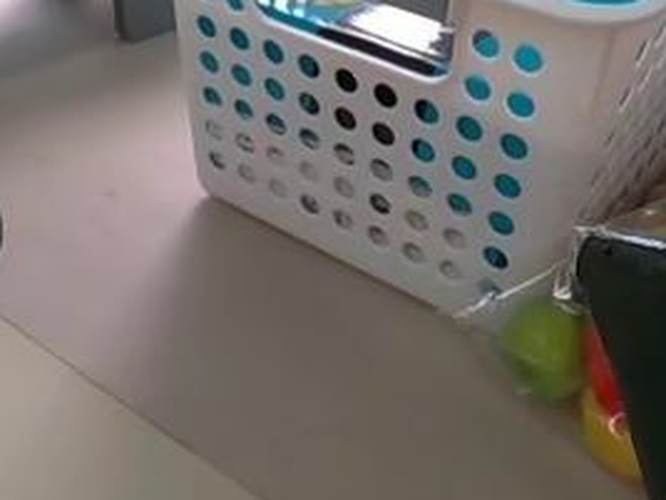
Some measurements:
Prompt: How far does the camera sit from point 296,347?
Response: About 0.341 meters.

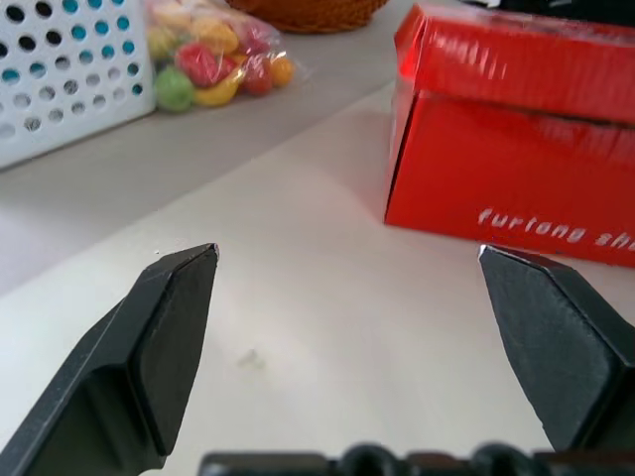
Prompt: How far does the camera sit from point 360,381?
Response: About 0.160 meters.

